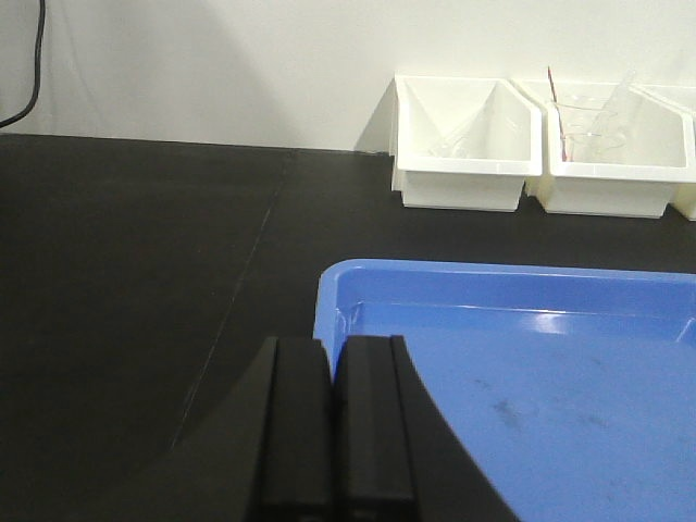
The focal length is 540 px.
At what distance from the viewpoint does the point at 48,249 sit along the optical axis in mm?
510

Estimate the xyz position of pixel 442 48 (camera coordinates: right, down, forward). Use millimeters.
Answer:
(146, -259, 740)

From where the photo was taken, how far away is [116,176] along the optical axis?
67.7 centimetres

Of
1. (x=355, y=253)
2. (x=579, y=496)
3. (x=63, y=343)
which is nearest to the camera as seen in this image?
(x=579, y=496)

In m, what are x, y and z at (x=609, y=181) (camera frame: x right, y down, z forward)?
(0.298, -0.061, 0.589)

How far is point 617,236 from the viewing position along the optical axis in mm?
571

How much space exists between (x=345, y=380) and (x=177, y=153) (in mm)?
717

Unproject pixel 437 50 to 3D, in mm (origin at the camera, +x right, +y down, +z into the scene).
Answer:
(141, -257, 742)

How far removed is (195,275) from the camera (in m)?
0.479

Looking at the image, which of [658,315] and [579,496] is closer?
[579,496]

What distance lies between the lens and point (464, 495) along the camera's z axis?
0.228 feet

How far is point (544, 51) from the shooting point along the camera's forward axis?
738 millimetres

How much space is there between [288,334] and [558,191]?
369 millimetres

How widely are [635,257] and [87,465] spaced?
1.645ft

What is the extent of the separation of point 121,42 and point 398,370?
2.542ft

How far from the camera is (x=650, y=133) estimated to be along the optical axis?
25.33 inches

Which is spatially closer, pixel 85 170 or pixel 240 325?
pixel 240 325

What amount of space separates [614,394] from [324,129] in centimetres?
54.9

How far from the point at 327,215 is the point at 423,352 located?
0.807 feet

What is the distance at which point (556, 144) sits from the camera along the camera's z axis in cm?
58.6

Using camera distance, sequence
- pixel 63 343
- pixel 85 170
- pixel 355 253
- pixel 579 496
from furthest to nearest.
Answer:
pixel 85 170 > pixel 355 253 > pixel 63 343 > pixel 579 496

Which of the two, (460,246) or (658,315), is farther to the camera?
(460,246)

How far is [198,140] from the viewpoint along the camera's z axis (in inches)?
31.87
